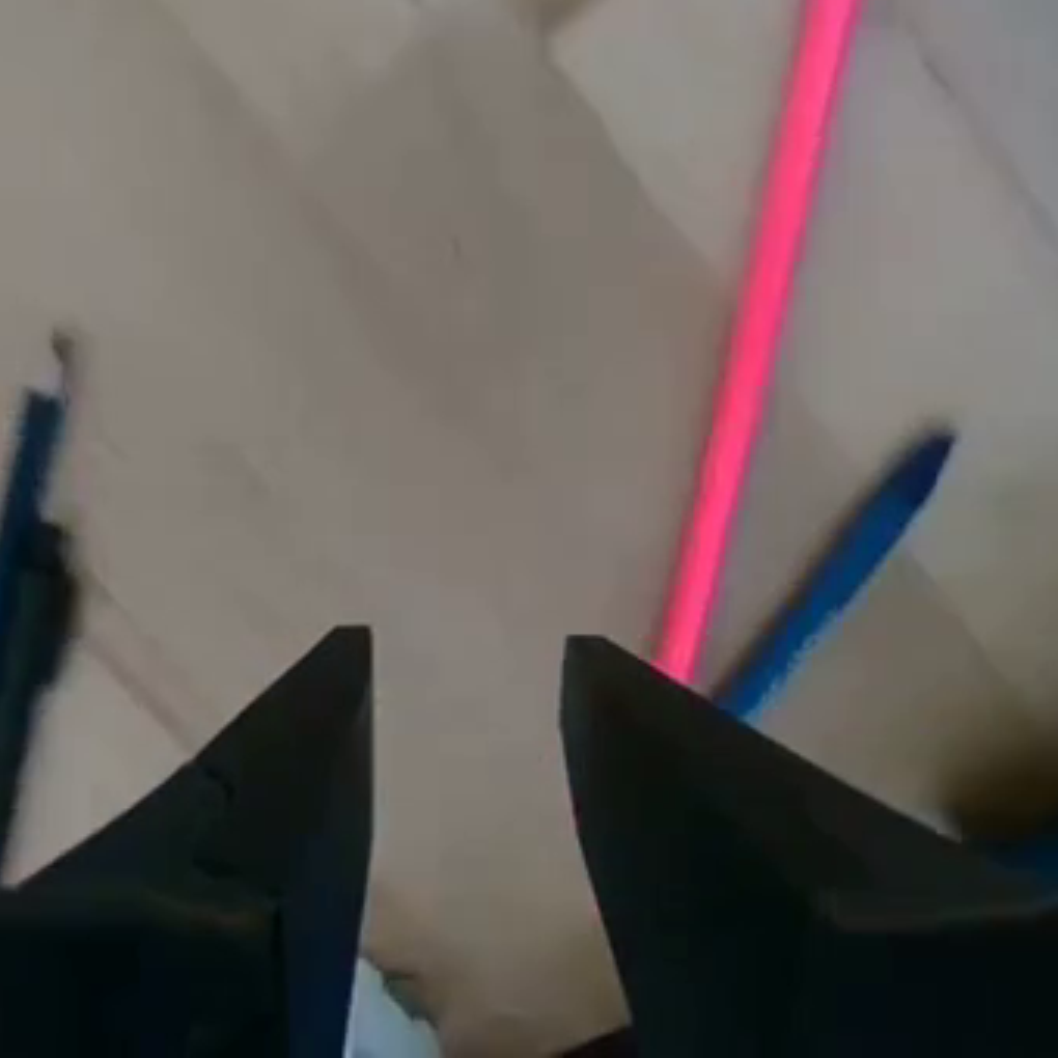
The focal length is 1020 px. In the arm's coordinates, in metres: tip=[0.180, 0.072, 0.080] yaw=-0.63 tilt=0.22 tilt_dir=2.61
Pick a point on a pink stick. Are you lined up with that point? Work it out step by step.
Pink stick: pixel (754, 312)
Spot straight below the gripper: (549, 407)
Offset right in the image ≈ 0.035 m
Offset up in the image ≈ 0.020 m
Image right, in the arm's axes = (cos(yaw), sin(yaw)) = (cos(-0.63), sin(-0.63)) = (0.808, -0.589)
Image up, in the arm's axes = (-sin(yaw), cos(yaw)) = (0.589, 0.808)
Move = offset right × image right + offset up × image up = 0.035 × (0.808, -0.589) + 0.020 × (0.589, 0.808) = (0.040, -0.004) m
Target = tip + move = (0.180, 0.072) + (0.040, -0.004) = (0.220, 0.068) m
Distance to move = √(0.040² + (-0.004)²) = 0.040 m
Lined up (within 0.02 m)? 0.040 ≥ 0.02, so no
